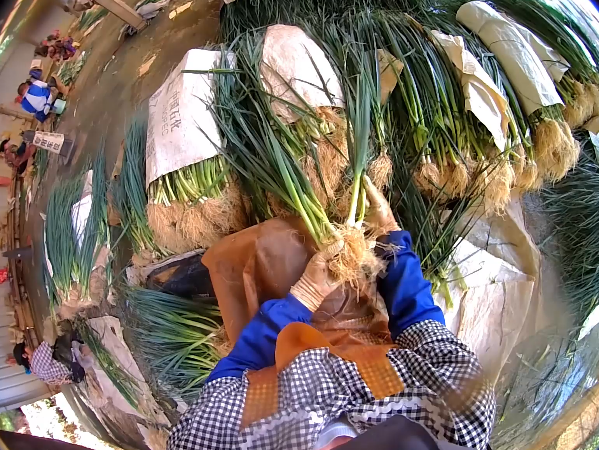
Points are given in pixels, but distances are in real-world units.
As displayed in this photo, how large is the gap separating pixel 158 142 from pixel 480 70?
1079 millimetres

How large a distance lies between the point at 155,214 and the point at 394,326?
29.60 inches

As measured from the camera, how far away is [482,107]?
0.468 metres

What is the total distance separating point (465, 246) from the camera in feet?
2.287

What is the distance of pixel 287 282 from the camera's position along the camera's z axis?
495mm

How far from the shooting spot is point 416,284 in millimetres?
428

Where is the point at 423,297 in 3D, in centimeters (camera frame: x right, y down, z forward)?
(24.1, 14.0, 40.4)

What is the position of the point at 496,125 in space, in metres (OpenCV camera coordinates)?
(0.571, -0.295, 0.472)

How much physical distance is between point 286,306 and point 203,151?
51.5cm

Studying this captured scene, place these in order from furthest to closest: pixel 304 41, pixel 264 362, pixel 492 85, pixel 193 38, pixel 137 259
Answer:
pixel 193 38
pixel 137 259
pixel 304 41
pixel 492 85
pixel 264 362

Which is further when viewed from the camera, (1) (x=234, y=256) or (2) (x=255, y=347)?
(1) (x=234, y=256)

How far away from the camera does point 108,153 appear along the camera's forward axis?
50.46 inches

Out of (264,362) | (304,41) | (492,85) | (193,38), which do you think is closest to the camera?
(264,362)

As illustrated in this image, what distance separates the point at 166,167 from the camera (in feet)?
2.189

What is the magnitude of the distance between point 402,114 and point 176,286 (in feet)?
3.615

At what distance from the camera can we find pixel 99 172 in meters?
1.285

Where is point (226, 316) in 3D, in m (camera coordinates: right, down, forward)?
(-0.177, 0.220, 0.530)

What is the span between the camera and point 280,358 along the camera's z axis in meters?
0.293

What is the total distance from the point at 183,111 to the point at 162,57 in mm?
1187

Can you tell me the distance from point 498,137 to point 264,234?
71.0 centimetres

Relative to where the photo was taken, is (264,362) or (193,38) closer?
(264,362)

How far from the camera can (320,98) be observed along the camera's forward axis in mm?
598

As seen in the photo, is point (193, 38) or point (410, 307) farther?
point (193, 38)
